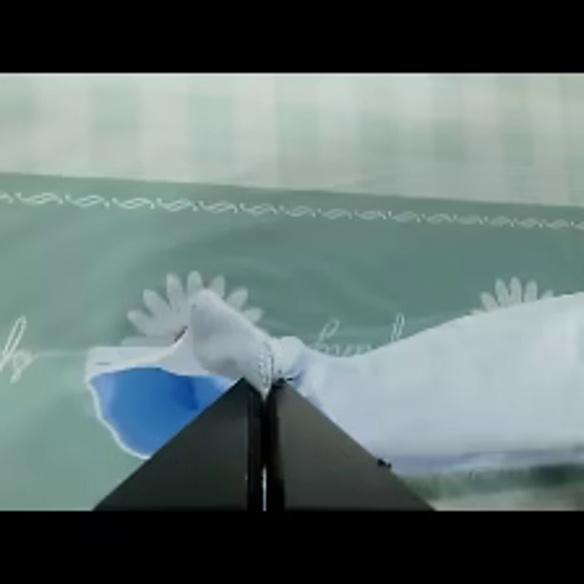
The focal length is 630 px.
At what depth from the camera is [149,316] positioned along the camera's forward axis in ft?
1.57

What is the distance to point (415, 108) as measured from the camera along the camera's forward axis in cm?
58.7

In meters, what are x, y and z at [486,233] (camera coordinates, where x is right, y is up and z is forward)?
(0.203, 0.065, 0.594)

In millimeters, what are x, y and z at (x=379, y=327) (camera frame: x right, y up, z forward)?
(93, -22, 542)

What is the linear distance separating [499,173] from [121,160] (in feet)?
1.18

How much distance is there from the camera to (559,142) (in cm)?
63.7

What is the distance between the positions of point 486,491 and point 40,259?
1.386 feet

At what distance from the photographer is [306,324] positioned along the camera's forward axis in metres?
0.52

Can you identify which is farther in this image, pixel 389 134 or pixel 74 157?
pixel 389 134

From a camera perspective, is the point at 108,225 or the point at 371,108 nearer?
the point at 108,225

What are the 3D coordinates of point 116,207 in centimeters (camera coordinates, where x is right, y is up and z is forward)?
(-12.0, 7.3, 48.2)

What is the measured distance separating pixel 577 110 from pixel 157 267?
0.47 m

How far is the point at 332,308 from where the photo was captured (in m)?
0.53

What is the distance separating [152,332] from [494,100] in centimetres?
40.6

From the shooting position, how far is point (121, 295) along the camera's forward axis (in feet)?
1.55

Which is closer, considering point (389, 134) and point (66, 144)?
point (66, 144)

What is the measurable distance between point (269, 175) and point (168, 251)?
0.11 metres

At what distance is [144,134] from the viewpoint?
49.9 cm

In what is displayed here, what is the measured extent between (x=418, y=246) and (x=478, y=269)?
0.07 m

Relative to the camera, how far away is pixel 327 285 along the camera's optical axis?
531 mm

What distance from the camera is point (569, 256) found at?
24.54 inches
